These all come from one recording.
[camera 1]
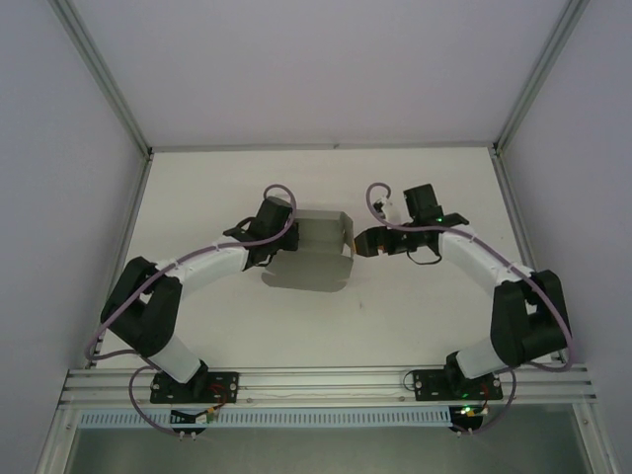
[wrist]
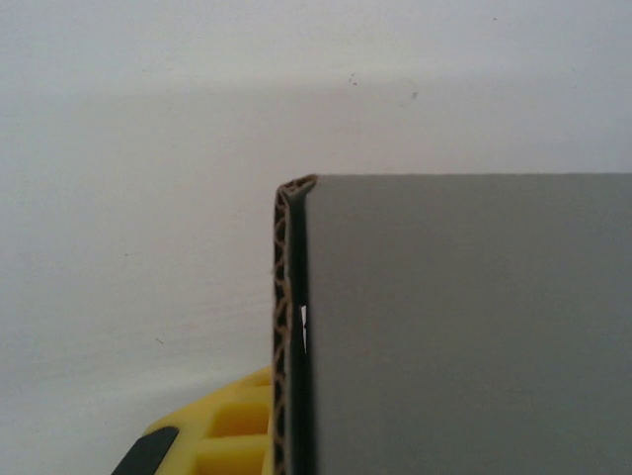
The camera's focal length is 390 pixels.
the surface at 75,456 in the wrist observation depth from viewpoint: 15.6 cm.
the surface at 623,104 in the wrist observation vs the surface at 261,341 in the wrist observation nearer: The surface at 261,341 in the wrist observation.
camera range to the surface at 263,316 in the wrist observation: 18.2 cm.
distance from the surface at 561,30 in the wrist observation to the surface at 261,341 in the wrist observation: 28.3 cm.
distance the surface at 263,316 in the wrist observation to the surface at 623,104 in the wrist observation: 26.7 cm.
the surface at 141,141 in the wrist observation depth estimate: 19.7 cm.
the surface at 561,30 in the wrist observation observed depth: 26.1 cm.
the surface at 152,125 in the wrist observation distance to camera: 20.0 cm.
